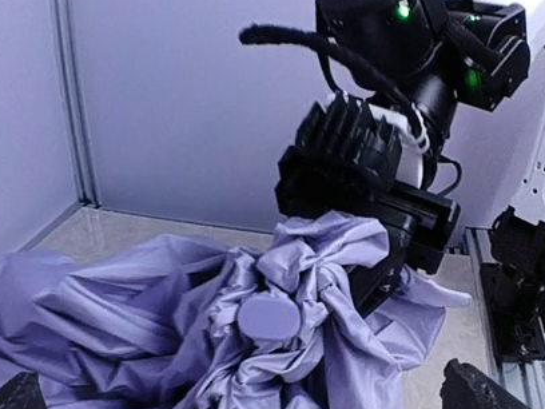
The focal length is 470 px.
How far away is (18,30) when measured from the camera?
0.668m

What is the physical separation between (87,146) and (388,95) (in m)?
0.767

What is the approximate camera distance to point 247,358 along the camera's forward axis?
0.535ft

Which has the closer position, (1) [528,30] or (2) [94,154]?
(1) [528,30]

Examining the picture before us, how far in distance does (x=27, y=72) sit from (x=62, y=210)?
0.285 meters

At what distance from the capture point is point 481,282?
0.649 metres

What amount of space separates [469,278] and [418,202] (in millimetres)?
503

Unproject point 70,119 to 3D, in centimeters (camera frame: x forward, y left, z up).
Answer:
(85.0, 39.3, 16.2)

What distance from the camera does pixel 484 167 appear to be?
73.9 cm

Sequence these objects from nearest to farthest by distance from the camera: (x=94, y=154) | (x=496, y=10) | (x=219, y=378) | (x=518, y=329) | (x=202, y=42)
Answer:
(x=219, y=378) → (x=496, y=10) → (x=518, y=329) → (x=202, y=42) → (x=94, y=154)

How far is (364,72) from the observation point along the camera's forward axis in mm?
260

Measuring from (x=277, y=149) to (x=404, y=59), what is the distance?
0.560 meters

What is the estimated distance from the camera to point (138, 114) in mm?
836

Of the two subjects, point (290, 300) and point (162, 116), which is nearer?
point (290, 300)

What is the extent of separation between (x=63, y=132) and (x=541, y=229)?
81.8cm

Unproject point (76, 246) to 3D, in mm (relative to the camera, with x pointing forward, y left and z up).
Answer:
(747, 327, -75)

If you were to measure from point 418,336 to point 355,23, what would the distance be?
18.0 cm

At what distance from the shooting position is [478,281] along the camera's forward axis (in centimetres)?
65.2

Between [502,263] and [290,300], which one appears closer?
[290,300]

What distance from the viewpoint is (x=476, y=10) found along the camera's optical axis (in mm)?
303

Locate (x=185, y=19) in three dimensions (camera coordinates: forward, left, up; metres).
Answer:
(0.730, 0.143, 0.305)

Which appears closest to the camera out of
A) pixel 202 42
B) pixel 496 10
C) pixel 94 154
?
pixel 496 10

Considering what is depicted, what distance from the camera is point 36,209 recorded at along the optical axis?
0.792 metres
